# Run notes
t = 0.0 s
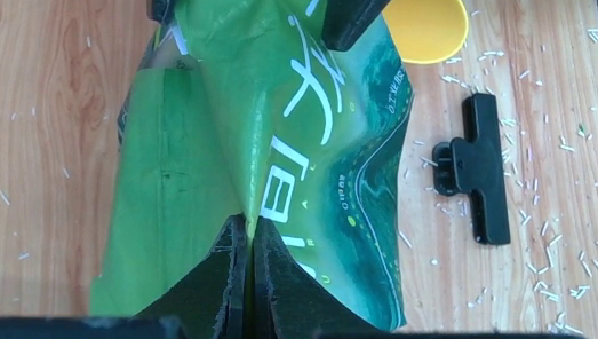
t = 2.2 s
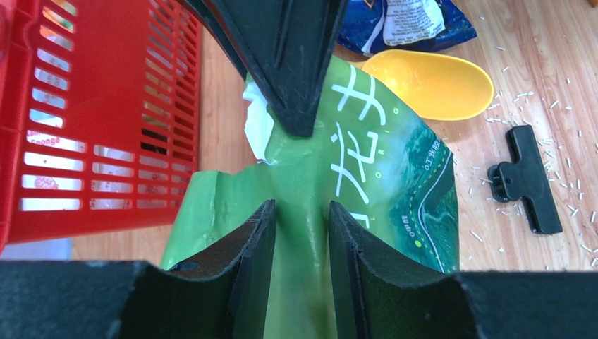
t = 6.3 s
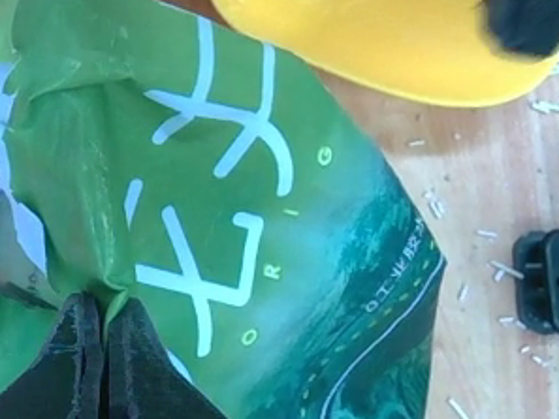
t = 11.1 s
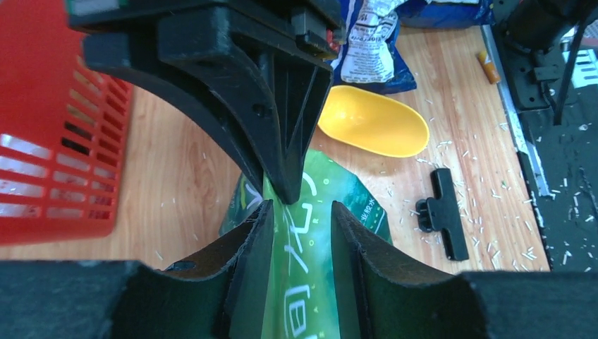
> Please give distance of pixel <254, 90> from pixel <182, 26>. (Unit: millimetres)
Just about 29 millimetres.
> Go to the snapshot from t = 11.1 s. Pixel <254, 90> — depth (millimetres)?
About 104 millimetres.
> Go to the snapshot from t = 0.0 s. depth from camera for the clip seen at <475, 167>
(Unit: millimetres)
About 329 millimetres from the camera.
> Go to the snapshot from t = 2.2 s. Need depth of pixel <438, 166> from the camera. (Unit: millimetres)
Looks like 210 millimetres.
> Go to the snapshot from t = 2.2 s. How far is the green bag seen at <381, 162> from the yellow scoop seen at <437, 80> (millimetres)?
It's about 151 millimetres.
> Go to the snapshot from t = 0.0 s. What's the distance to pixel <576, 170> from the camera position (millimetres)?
Around 350 millimetres.
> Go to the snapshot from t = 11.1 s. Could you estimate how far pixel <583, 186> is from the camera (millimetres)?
Estimated at 338 millimetres.
